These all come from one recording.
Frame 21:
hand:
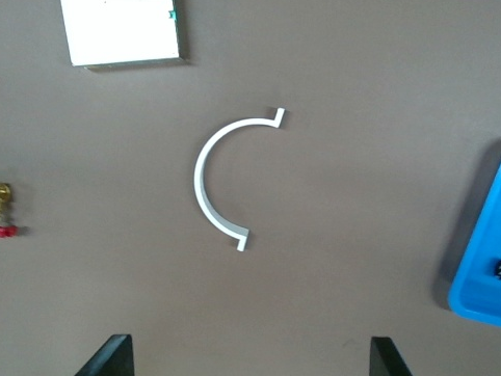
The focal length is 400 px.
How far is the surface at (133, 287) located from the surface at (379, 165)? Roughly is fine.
Looks like 397mm.
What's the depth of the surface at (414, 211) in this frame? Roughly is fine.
It's about 558mm away.
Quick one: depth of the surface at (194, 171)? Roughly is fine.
I'd estimate 561mm.
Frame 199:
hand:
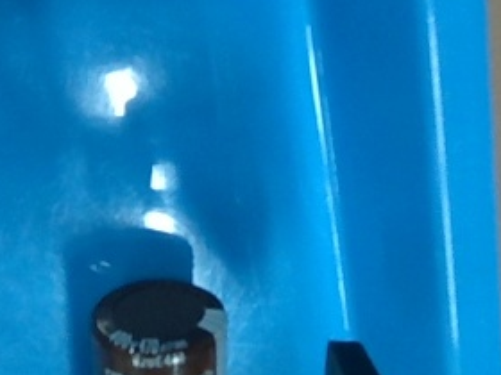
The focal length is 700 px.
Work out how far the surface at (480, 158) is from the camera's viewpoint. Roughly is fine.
Its depth is about 148mm.
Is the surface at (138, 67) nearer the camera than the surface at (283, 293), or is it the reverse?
Should be the surface at (138, 67).
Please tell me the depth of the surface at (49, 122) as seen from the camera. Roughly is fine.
145mm, roughly.
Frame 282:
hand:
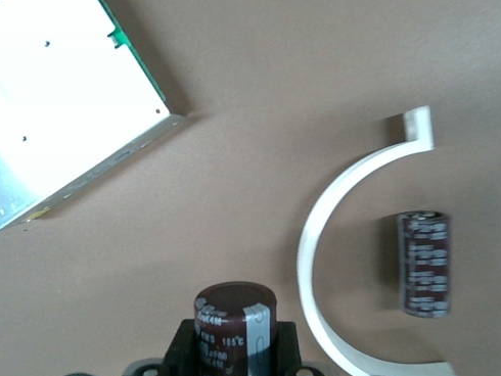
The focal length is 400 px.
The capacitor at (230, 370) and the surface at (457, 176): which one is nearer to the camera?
Pretty sure it's the capacitor at (230, 370).
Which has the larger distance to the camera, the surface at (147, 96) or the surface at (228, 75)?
It's the surface at (228, 75).
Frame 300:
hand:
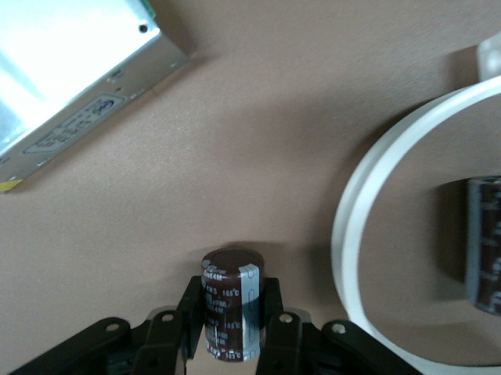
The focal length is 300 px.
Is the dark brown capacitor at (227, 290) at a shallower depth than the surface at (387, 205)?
yes
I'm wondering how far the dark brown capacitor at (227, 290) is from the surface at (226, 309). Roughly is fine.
It comes to 9mm.
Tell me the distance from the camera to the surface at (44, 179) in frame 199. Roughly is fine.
Roughly 149mm from the viewpoint.
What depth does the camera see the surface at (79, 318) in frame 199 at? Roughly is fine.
Approximately 164mm.
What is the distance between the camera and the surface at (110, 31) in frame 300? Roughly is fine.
Its depth is about 113mm.
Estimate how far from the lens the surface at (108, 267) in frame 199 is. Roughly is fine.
The surface at (108, 267) in frame 199 sits about 162mm away.
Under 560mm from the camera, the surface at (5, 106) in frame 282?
yes
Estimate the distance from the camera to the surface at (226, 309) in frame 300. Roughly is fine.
Depth: 132mm.
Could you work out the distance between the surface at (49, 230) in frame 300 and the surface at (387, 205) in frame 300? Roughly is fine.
About 186mm, straight-line.
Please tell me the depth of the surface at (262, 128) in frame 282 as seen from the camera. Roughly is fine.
It's about 254mm away.
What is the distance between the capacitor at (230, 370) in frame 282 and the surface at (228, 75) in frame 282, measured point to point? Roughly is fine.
Looks like 180mm.
